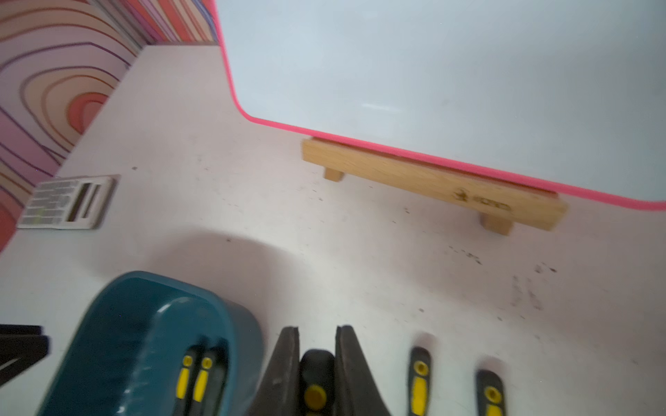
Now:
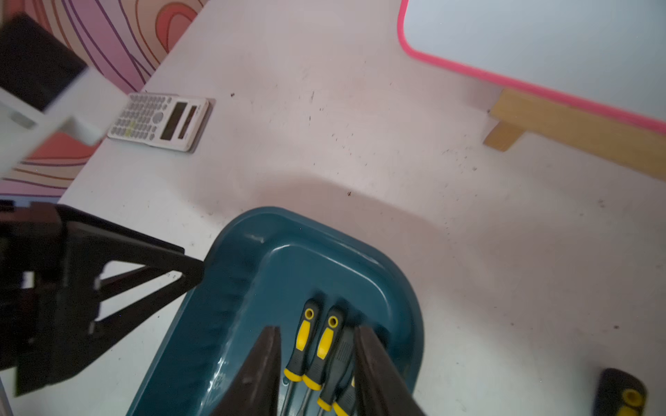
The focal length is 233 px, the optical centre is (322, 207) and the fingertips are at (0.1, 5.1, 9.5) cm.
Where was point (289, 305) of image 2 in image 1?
[176, 356]
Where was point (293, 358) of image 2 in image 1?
[176, 407]
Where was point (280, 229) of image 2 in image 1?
[160, 287]
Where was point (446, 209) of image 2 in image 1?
[301, 237]
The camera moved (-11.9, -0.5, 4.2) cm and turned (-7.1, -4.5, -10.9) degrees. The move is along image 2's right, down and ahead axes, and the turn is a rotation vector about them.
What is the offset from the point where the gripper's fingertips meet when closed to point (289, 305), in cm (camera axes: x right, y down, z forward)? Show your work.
Match in image 1: (176, 356)
Lens distortion: small
Without the rotation = (176, 356) rotated by (7.1, 4.5, 10.9) degrees = (188, 288)
Parallax in x = 188 - 289 = -101 px
Pixels from centre = 188 - 322 = -134 px
Depth = (focal length · move right - pixels from centre · move ahead) / parallax = (233 · (-11.9) - (-134) · 4.2) / (-101) = (-2772.7 - (-562.8)) / (-101) = -2209.9 / (-101) = 21.9 cm
Right of the camera ≈ -3.1 cm
Down from the camera ≈ 8.6 cm
From the fingertips = (right, down, depth) - fingertips = (-3.1, 8.6, 21.9) - (0.1, 5.1, 9.5) = (-3.2, 3.5, 12.4) cm
Between the fingers? no
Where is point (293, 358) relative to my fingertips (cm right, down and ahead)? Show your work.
Match in image 1: (176, 407)
Lens distortion: small
Without the rotation = (176, 407) rotated by (7.1, 4.5, 10.9) degrees = (183, 329)
Parallax in x = 183 - 293 = -110 px
Pixels from centre = 183 - 322 = -139 px
Depth = (focal length · move right - pixels from centre · move ahead) / parallax = (233 · (-11.9) - (-139) · 4.2) / (-110) = (-2772.7 - (-583.8)) / (-110) = -2188.9 / (-110) = 19.9 cm
Right of the camera ≈ -2.5 cm
Down from the camera ≈ 12.1 cm
From the fingertips = (right, down, depth) - fingertips = (-2.5, 12.1, 19.9) - (0.1, 5.1, 9.5) = (-2.6, 7.0, 10.4) cm
Between the fingers? no
